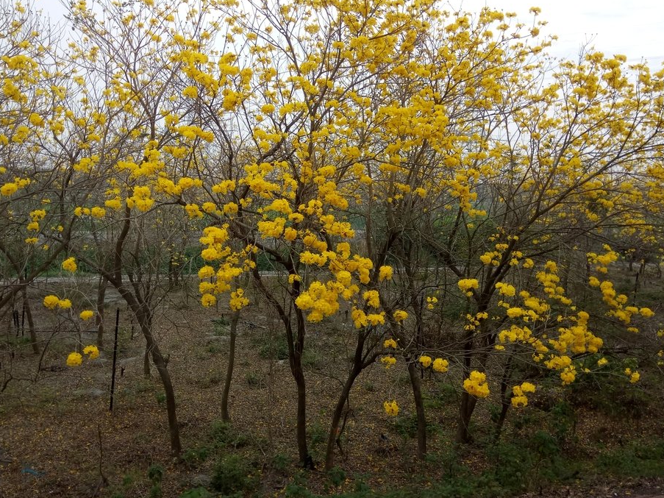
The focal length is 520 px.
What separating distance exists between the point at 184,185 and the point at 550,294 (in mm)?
4480

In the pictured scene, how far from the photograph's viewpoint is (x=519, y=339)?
4.91 metres

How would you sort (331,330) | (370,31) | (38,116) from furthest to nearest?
(331,330) → (370,31) → (38,116)

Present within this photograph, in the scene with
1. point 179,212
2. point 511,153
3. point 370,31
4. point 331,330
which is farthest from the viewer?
point 331,330

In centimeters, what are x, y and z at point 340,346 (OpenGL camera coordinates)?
(20, -229, -1220)

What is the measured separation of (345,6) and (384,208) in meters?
3.32

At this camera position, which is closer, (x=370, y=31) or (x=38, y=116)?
(x=38, y=116)

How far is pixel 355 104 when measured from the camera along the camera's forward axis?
645cm

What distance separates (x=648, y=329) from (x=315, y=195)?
8.43 meters

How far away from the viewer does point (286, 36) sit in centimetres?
624

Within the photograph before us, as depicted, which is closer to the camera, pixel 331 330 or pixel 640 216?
pixel 640 216

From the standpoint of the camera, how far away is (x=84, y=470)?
265 inches

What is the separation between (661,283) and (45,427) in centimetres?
1518

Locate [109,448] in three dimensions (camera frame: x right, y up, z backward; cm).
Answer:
(-314, -281, -735)

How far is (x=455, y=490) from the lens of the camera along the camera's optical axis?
5294mm

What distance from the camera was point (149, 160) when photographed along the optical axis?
505 centimetres

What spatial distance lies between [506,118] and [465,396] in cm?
385

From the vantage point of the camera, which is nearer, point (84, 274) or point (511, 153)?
point (511, 153)

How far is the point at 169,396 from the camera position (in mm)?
6992

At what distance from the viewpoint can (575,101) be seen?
6.28 meters

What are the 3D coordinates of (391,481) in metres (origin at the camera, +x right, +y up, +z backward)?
(0.73, -2.86, -6.45)

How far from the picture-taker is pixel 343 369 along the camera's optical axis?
10.7 meters

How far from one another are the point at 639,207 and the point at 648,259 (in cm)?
389
